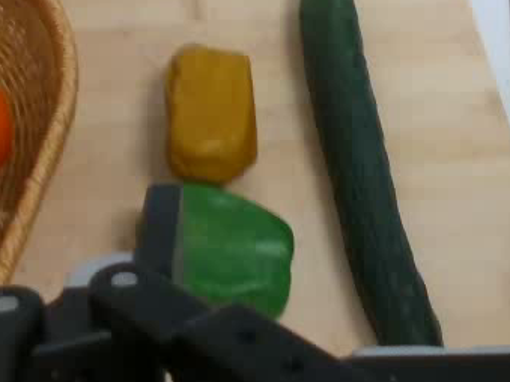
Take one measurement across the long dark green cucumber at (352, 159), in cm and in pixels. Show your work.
Physical size ≈ 3.4 cm
Opposite edges: (328, 166), (385, 152)
Apparent size = √((385 - 328)² + (166 - 152)²) = 59 px
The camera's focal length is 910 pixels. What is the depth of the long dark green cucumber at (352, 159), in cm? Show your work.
Distance from the camera = focal length × physical size / apparent size = 910 × 3.4 / 59 = 52.4 cm
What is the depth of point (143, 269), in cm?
13.9
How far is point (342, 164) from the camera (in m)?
0.526
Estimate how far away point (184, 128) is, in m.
0.508
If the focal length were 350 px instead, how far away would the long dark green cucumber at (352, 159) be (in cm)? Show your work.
Distance from the camera = focal length × physical size / apparent size = 350 × 3.4 / 59 = 20.2 cm
